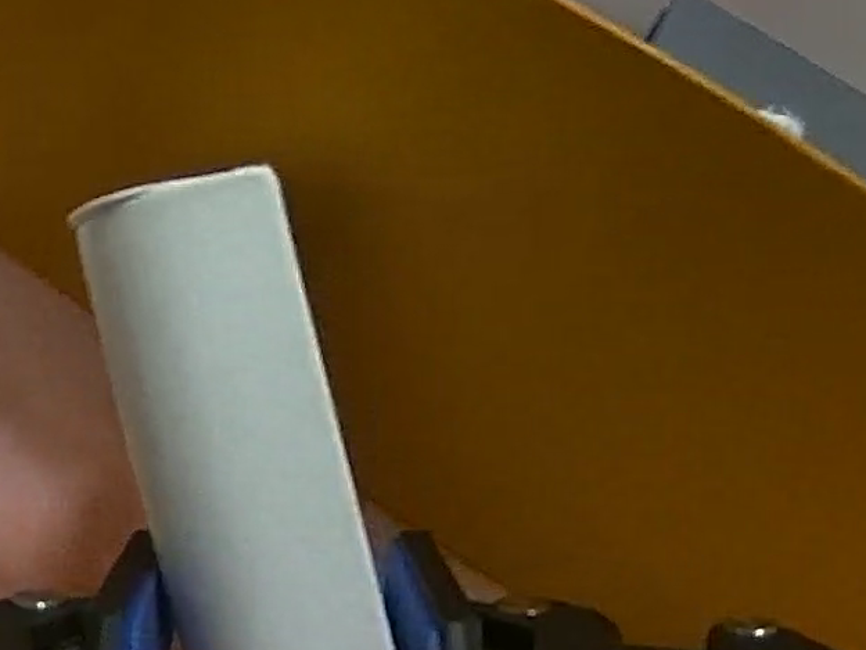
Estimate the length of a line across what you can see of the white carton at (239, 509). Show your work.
Actual size ≈ 2.4 cm
Edges: (150, 532), (352, 481)
Size in pixels = √((352 − 150)² + (532 − 481)²) = 208 px
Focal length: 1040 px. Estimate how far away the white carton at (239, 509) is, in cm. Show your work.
Distance = focal length × actual size / size in pixels = 1040 × 2.4 / 208 = 12.0 cm
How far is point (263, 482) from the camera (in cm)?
11.7
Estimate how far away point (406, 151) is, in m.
0.16
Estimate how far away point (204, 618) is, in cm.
11.7
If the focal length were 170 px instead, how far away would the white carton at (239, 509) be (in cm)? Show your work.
Distance = focal length × actual size / size in pixels = 170 × 2.4 / 208 = 2.0 cm
